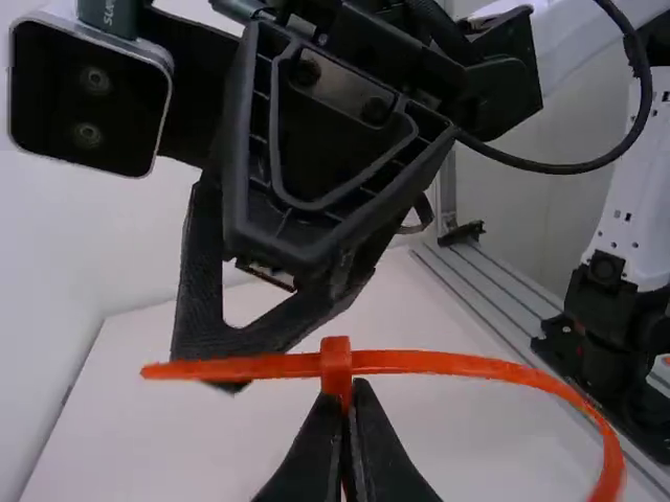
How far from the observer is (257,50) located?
0.358ft

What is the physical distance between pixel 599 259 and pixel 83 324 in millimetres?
869

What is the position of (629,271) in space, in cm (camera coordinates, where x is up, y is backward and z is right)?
(-1.6, -38.4, 27.1)

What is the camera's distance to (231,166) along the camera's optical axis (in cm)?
7.6

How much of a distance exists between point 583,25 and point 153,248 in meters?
0.819

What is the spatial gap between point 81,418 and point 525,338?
2.194 ft

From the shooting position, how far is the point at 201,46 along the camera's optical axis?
0.464ft

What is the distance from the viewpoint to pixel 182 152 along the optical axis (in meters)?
0.163

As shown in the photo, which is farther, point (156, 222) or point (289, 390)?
point (156, 222)

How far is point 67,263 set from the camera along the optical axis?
79.3 centimetres

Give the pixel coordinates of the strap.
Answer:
[492, 368]

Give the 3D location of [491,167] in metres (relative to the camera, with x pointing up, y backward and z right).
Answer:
(0.204, -0.951, 0.344)

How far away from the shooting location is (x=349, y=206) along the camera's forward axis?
8.9cm

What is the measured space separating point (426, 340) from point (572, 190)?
0.670 m

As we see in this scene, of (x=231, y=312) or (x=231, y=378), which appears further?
(x=231, y=312)

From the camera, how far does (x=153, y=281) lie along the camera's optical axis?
2.882 feet

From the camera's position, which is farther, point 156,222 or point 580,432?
point 156,222

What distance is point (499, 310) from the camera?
0.659 metres
